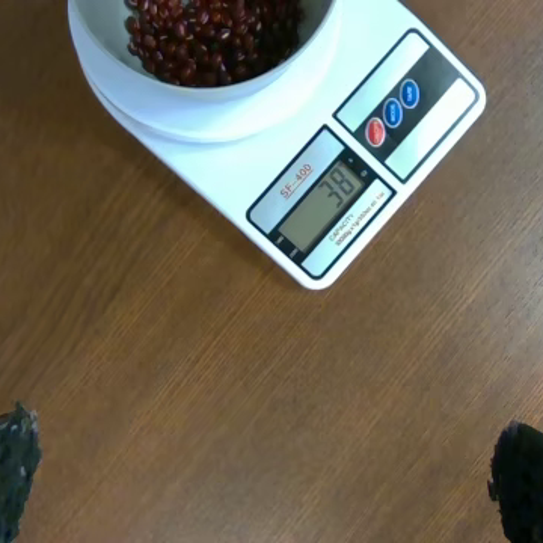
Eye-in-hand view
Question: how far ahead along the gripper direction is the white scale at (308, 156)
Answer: approximately 20.0 centimetres

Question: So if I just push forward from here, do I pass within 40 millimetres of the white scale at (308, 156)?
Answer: yes

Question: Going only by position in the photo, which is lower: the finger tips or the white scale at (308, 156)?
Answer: the finger tips

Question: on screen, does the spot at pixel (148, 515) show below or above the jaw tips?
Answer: below

